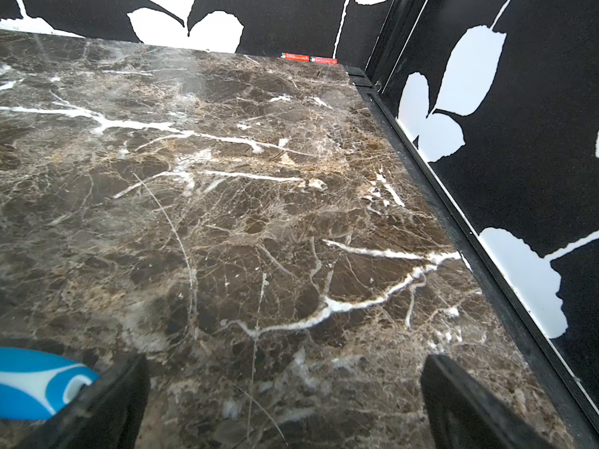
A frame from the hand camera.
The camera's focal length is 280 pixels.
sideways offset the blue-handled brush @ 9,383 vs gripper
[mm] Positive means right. -117
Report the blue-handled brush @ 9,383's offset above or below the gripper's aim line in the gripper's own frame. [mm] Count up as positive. -29
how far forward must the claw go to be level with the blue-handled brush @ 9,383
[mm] 12
